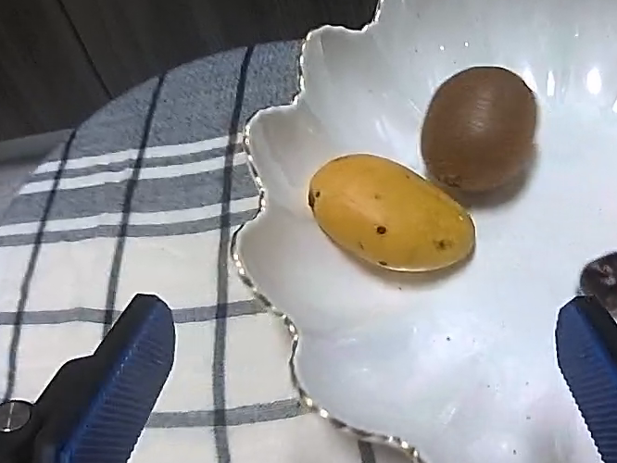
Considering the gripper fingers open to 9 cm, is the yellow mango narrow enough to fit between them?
yes
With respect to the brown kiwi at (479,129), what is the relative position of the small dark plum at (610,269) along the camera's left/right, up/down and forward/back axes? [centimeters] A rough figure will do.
right: 5 cm, down: 6 cm, back: 4 cm
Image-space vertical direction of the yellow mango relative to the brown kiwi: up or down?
down
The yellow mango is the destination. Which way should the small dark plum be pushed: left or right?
left
